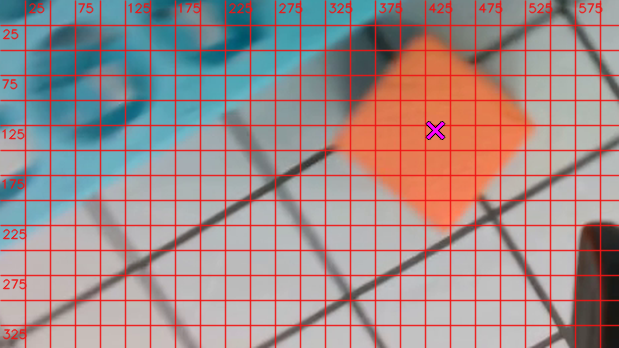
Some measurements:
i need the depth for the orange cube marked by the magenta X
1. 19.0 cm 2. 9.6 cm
1. 19.0 cm

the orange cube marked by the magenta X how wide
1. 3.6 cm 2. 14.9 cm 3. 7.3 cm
1. 3.6 cm

